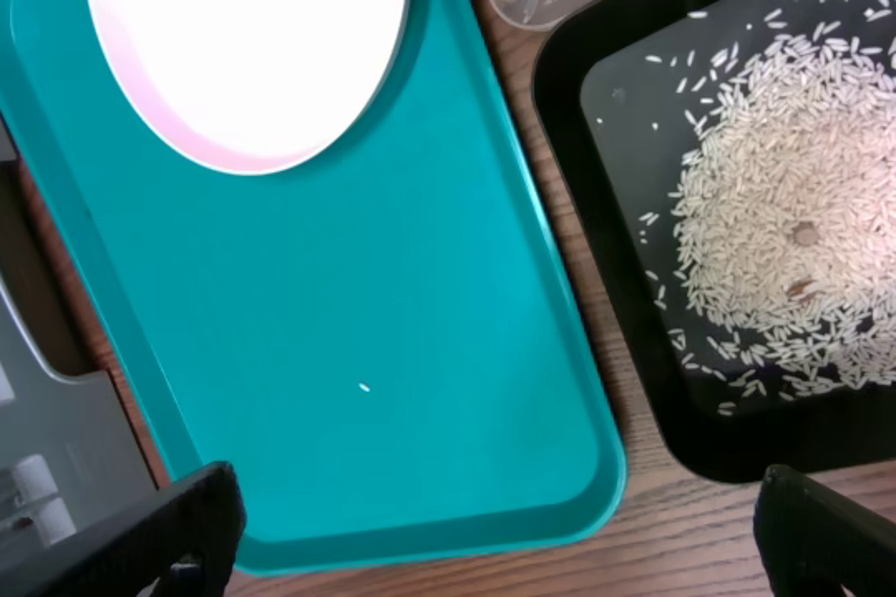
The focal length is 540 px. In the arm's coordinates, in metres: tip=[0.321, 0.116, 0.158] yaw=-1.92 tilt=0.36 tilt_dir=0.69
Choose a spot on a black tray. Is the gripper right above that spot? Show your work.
Black tray: at (681, 412)
Going straight down, the gripper lands at: (605, 295)
Error right in the picture: about 0.036 m
Error up in the picture: about -0.052 m
Picture right, in the arm's axes = (cos(yaw), sin(yaw)) = (cos(-1.92), sin(-1.92)) = (-0.342, -0.940)
Picture up, in the arm's axes = (-sin(yaw), cos(yaw)) = (0.940, -0.342)
Move = error right * picture right + error up * picture up = 0.036 * (-0.342, -0.940) + (-0.052) * (0.940, -0.342) = (-0.061, -0.016) m
New position = tip + move = (0.321, 0.116) + (-0.061, -0.016) = (0.260, 0.100) m
Distance to move = sqrt((-0.061)^2 + (-0.016)^2) = 0.063 m
Lined up (within 0.02 m)? 0.063 >= 0.02, so no
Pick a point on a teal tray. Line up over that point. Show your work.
Teal tray: at (385, 332)
Going straight down, the gripper lands at: (605, 295)
Error right in the picture: about -0.117 m
Error up in the picture: about -0.034 m
Picture right, in the arm's axes = (cos(yaw), sin(yaw)) = (cos(-1.92), sin(-1.92)) = (-0.342, -0.940)
Picture up, in the arm's axes = (-sin(yaw), cos(yaw)) = (0.940, -0.342)
Move = error right * picture right + error up * picture up = -0.117 * (-0.342, -0.940) + (-0.034) * (0.940, -0.342) = (0.008, 0.122) m
New position = tip + move = (0.321, 0.116) + (0.008, 0.122) = (0.329, 0.238) m
Distance to move = sqrt(0.008^2 + 0.122^2) = 0.122 m
Lined up to begin with (within 0.02 m)? 0.122 >= 0.02, so no
